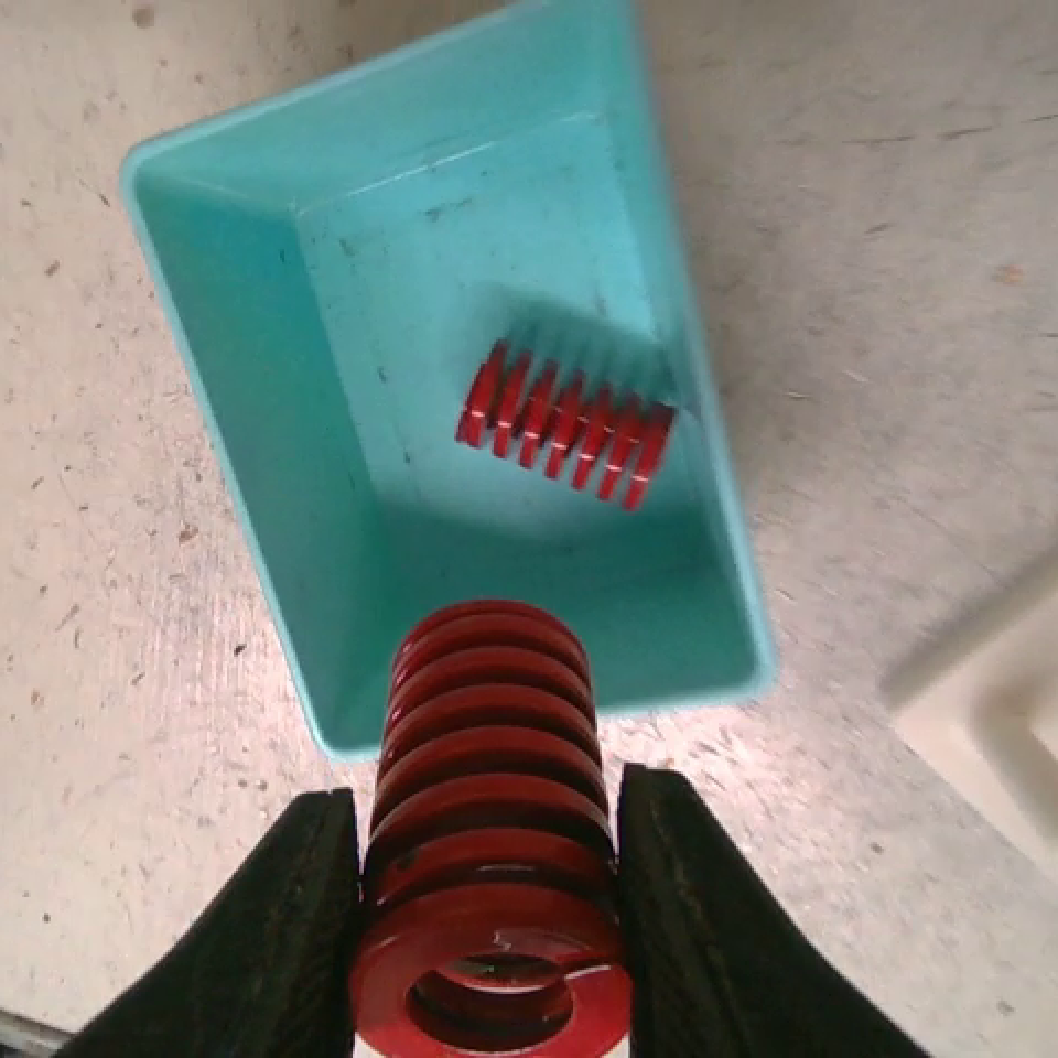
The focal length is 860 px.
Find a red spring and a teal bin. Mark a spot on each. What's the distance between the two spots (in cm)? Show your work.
Red spring: pixel (488, 953), depth ≈ 8.3 cm
Teal bin: pixel (347, 232), depth ≈ 24.0 cm
Gap in the image plane ≈ 12.9 cm
Depth gap = 24.0 - 8.3 = 15.7 cm
Straight-line distance = sqrt(gap in the image plane^2 + depth gap^2) = sqrt(12.9^2 + 15.7^2) = 20.3 cm
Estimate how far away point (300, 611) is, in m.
0.20
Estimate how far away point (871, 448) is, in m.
0.23
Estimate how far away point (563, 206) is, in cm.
22.8
